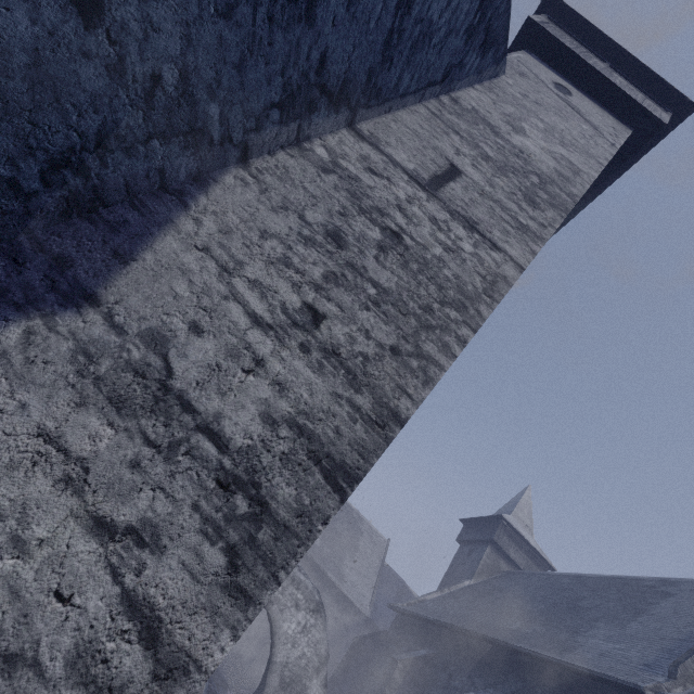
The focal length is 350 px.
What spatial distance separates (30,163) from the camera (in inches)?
74.3

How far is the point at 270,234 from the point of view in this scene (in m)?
2.76

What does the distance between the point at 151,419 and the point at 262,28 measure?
2640mm

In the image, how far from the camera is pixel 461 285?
3.21 metres

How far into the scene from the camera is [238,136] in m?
2.83

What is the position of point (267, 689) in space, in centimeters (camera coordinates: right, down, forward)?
(-177, 758, 769)

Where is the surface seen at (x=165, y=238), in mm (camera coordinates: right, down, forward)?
(-1274, -764, 2434)

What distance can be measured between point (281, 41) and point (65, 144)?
1.66m

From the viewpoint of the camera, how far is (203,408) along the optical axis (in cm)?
197

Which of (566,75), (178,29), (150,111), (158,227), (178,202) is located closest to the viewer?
(178,29)

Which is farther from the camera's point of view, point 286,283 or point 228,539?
point 286,283

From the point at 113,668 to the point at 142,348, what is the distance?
144 cm

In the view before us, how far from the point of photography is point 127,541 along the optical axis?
1.58 m

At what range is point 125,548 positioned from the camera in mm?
1569

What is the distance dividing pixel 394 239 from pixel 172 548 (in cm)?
281

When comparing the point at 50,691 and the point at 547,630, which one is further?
the point at 547,630

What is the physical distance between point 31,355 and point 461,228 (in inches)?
143

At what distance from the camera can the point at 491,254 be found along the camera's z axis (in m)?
3.61

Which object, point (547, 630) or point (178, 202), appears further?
point (547, 630)

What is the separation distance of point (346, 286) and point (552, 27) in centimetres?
984

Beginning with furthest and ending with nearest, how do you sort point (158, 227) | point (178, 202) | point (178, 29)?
point (178, 202), point (158, 227), point (178, 29)

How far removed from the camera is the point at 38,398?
1.74 meters

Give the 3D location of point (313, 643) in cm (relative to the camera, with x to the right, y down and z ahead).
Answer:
(-80, 713, 834)
